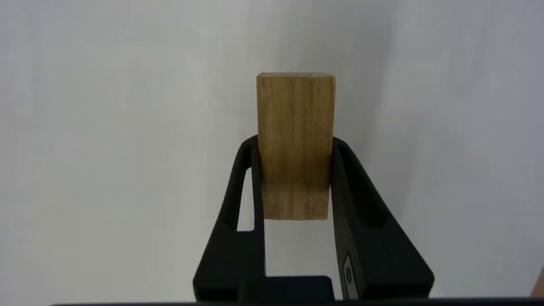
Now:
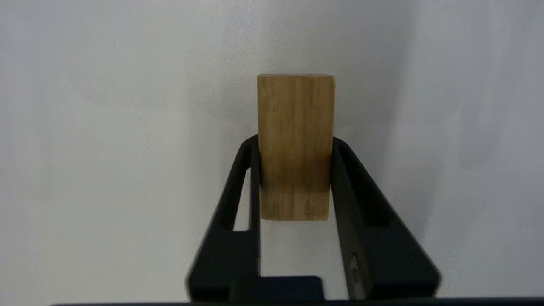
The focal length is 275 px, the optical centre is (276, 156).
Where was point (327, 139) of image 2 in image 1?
on the gripper
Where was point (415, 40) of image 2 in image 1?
[374, 27]
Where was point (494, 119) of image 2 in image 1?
[439, 94]
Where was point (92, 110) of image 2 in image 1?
[109, 79]
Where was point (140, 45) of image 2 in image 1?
[152, 25]
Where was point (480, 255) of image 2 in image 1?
[431, 211]
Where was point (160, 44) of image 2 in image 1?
[168, 25]
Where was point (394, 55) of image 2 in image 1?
[358, 39]
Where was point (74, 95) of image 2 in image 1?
[95, 66]
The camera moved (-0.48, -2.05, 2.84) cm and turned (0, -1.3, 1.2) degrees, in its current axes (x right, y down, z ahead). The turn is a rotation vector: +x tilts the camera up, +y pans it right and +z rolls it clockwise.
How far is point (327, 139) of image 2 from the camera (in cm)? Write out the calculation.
In image 1: it moves with the camera, so can't triangulate
Estimated depth ~ 10.3 cm
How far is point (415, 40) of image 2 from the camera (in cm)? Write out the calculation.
In image 1: (374, 27)
Lens distortion: small
Without the rotation = (374, 27) rotated by (0, 1.3, -1.2) degrees = (378, 24)
Parallax in x = 378 - 415 = -37 px
Pixels from centre = 378 - 276 = 102 px
Depth = (focal length * move right - pixels from centre * move ahead) / parallax = (275 * (-0.48) - 102 * 2.84) / (-37) = (-132 - 289.68) / (-37) = -421.68 / (-37) = 11.4 cm
